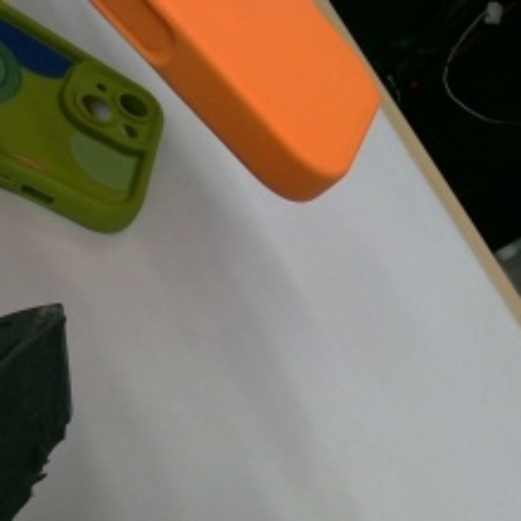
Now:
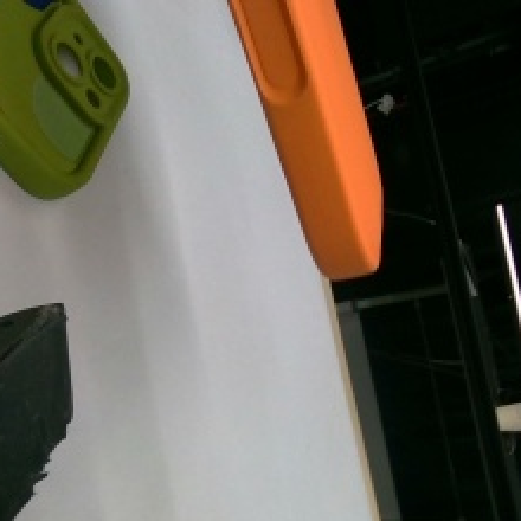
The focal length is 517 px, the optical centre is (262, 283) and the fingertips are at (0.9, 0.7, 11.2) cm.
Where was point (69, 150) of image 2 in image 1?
[118, 182]
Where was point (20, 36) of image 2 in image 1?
[48, 106]
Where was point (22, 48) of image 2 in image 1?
[52, 115]
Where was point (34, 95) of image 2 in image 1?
[73, 149]
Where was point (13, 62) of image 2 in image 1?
[46, 129]
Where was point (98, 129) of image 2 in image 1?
[141, 155]
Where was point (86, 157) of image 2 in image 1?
[136, 183]
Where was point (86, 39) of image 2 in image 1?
[108, 84]
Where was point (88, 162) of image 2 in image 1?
[139, 186]
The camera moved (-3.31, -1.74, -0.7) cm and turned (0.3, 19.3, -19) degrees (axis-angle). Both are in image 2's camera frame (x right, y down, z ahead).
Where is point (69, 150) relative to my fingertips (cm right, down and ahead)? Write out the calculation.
In image 1: (118, 182)
Lens distortion: small
Corrected for the turn = (118, 182) rotated by (-0.3, -19.3, 19) degrees = (-43, 90)
Shift in x = -43 - 69 = -112 px
Pixels from centre = -43 - 262 = -305 px
Depth = (focal length * move right - pixels from centre * move ahead) / shift = (517 * (-3.31) - (-305) * (-0.7)) / (-112) = (-1711.27 - 213.5) / (-112) = -1924.77 / (-112) = 17.2 cm
Right of the camera = (x - centre x) * depth / focal length = (69 - 262) * 17.2 / 517 = -6.4 cm
Down from the camera = (y - centre y) * depth / focal length = (150 - 283) * 17.2 / 517 = -4.4 cm
Offset = (right, down, depth) - fingertips = (-6.4, -4.4, 17.2) - (0.9, 0.7, 11.2) = (-7.3, -5.1, 6.0) cm
Would closing now pinch that exact spot? no
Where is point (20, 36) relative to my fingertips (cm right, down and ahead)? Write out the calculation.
In image 1: (48, 106)
Lens distortion: small
Corrected for the turn = (48, 106) rotated by (-0.3, -19.3, 19) degrees = (-102, -32)
Shift in x = -102 - 20 = -122 px
Pixels from centre = -102 - 262 = -364 px
Depth = (focal length * move right - pixels from centre * move ahead) / shift = (517 * (-3.31) - (-364) * (-0.7)) / (-122) = (-1711.27 - 254.8) / (-122) = -1966.07 / (-122) = 16.1 cm
Right of the camera = (x - centre x) * depth / focal length = (20 - 262) * 16.1 / 517 = -7.5 cm
Down from the camera = (y - centre y) * depth / focal length = (36 - 283) * 16.1 / 517 = -7.7 cm
Offset = (right, down, depth) - fingertips = (-7.5, -7.7, 16.1) - (0.9, 0.7, 11.2) = (-8.4, -8.4, 4.9) cm
Would closing now pinch that exact spot? no
